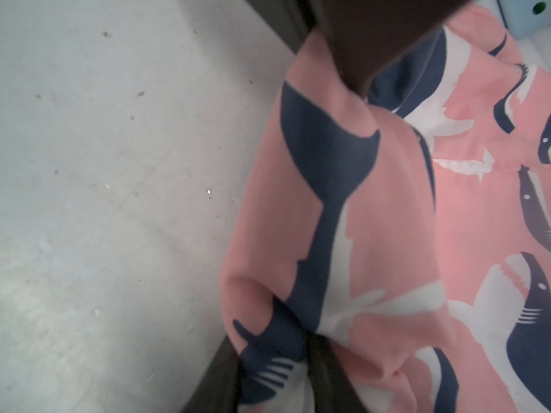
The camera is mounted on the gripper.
The point at (188,144) further away than the point at (294,358)?
Yes

Estimate how far from the lens the point at (499,217) is. Report lengths in mm. A rough figure will do. Spell it out.
One hundred sixty-two millimetres

Am I right that the point at (489,304) is closer to the camera than the point at (72,224), or not?
No

How far into the scene is the point at (5,278), counting from the camera in mm? A rough figure will do. Spell it out.
Seventy-five millimetres

Depth reading at the point at (6,232) in mm? A rough figure will do. Spell it out.
Seventy-five millimetres

How far does the point at (188,144) sit from the point at (294,358) in mm? A rough figure will do. Spell it out.
Eighty-six millimetres

